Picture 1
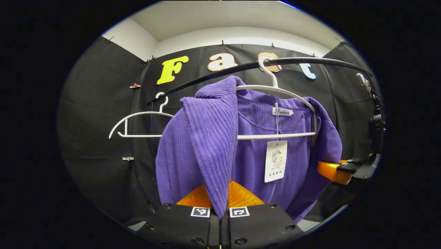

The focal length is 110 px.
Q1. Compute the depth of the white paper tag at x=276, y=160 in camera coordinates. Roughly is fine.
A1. The white paper tag at x=276, y=160 sits about 18 centimetres away.

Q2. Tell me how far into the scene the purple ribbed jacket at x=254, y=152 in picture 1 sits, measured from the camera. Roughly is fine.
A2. 18 centimetres or so.

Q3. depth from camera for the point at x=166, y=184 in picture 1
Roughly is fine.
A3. The camera is 13 centimetres from the point at x=166, y=184 in picture 1.

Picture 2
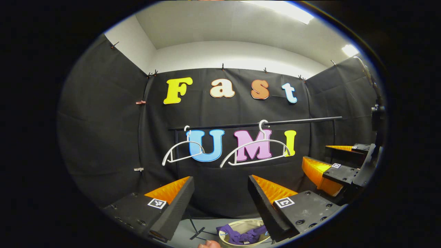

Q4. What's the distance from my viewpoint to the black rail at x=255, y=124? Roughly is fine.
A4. It's roughly 46 centimetres from the lens.

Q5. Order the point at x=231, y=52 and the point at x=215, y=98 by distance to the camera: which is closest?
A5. The point at x=215, y=98, I think.

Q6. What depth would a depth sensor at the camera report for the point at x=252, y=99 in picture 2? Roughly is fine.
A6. Somewhere near 100 centimetres.

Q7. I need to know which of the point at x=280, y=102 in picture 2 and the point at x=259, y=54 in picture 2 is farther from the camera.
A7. The point at x=259, y=54 in picture 2 is the farther one.

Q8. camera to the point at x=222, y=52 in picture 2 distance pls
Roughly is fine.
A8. The camera is 125 centimetres from the point at x=222, y=52 in picture 2.

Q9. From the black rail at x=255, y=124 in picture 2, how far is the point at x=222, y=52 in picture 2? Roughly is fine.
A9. My estimate is 144 centimetres.

